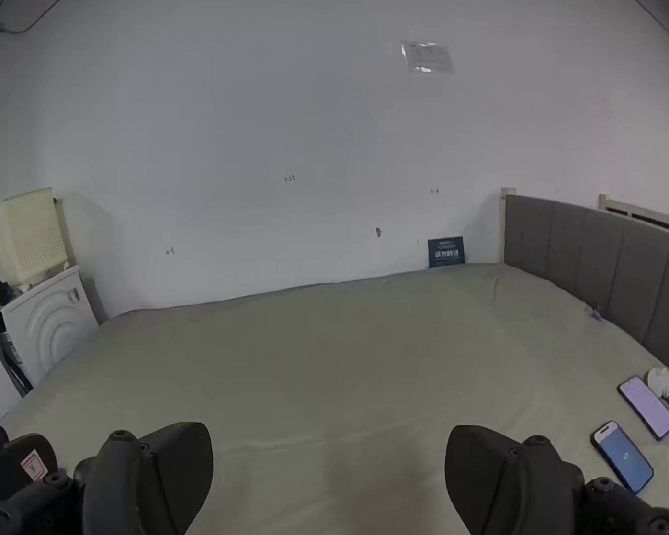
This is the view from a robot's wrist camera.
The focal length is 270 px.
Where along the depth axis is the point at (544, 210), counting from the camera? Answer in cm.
78.3

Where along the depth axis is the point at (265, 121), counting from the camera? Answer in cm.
102.2

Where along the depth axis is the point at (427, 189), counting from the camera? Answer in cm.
110.5

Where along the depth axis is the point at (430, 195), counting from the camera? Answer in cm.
111.2

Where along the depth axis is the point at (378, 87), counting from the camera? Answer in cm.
99.1

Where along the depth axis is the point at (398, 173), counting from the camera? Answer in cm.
109.0

